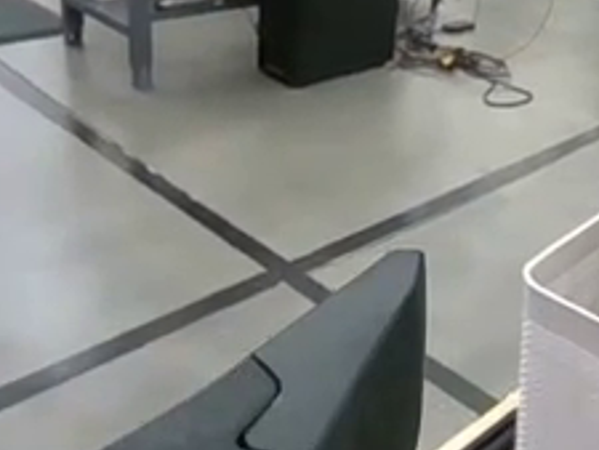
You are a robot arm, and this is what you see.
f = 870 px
Which one is deeper in the image, pixel (552, 137) or pixel (185, 246)?

Pixel (552, 137)

Which one is deeper in the image, pixel (185, 382) or pixel (307, 83)?

Pixel (307, 83)

Which one is deeper in the image, pixel (203, 358) or pixel (248, 195)?

Pixel (248, 195)

Distance of pixel (493, 448) from the lens?

About 0.71 meters

What's the spatial distance between pixel (248, 195) and pixel (203, 358)?

About 0.82 meters

Report the point-to-point distance between pixel (185, 382) and pixel (552, 137).

About 1.93 meters

